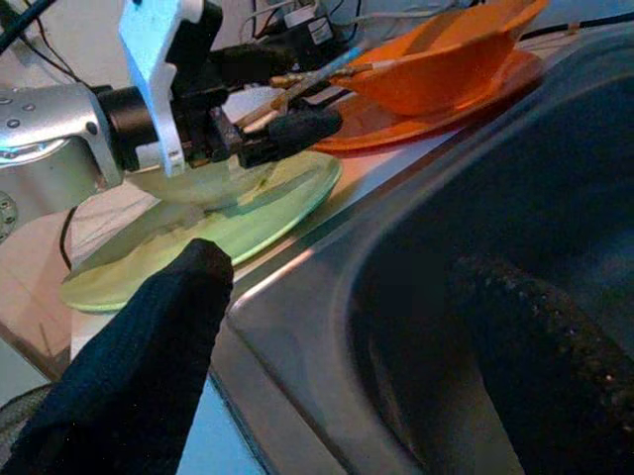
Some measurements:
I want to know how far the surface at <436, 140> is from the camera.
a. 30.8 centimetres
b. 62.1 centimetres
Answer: a
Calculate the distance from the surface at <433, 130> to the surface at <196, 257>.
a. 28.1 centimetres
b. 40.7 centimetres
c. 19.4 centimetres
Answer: a
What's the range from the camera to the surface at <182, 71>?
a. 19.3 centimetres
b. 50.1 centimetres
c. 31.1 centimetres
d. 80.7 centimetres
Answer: a
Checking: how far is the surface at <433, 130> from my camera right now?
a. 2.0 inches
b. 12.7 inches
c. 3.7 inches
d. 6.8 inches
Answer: b
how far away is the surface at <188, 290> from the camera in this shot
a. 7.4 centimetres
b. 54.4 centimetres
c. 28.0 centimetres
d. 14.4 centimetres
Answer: a
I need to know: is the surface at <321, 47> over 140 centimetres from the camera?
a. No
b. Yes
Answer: a
